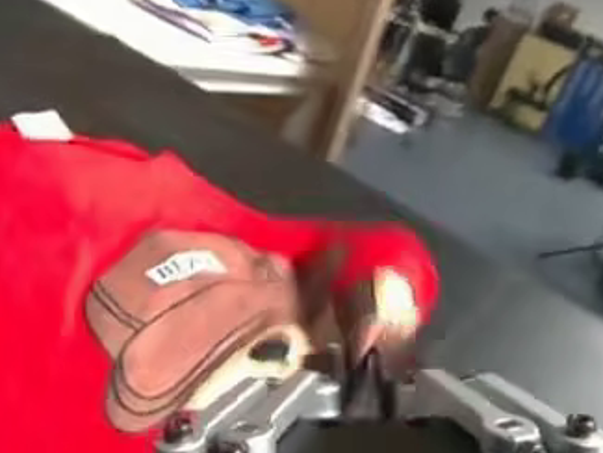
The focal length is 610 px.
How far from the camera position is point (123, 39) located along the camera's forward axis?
32.12 inches

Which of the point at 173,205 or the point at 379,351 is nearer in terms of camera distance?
the point at 379,351

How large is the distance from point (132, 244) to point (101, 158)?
0.061 m

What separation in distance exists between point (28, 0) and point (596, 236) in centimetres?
384.5

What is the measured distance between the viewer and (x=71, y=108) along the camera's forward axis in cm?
51.2

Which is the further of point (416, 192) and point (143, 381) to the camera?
point (416, 192)

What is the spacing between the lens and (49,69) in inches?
22.80

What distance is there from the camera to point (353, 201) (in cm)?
54.8

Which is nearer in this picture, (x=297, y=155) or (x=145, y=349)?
(x=145, y=349)

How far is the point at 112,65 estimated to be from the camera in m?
0.661

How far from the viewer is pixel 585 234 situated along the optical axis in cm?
383.1

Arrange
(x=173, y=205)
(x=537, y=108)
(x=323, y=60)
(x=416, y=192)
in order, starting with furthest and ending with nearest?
1. (x=537, y=108)
2. (x=416, y=192)
3. (x=323, y=60)
4. (x=173, y=205)

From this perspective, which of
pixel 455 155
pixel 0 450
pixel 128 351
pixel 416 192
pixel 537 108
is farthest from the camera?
pixel 537 108

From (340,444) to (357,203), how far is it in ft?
1.311

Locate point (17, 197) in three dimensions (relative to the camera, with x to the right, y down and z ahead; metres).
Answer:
(-0.123, -0.013, 0.271)

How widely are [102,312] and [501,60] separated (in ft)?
23.139

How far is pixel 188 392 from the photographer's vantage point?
0.722 feet

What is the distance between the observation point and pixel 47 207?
0.271m

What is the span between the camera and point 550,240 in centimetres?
344.3

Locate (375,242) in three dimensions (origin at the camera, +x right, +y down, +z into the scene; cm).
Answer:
(3.1, 0.6, 25.4)

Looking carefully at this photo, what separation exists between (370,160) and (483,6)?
4.069m

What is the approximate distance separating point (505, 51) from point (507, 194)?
3.178 meters

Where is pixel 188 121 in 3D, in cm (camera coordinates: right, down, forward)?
(-10.7, -10.0, 58.8)
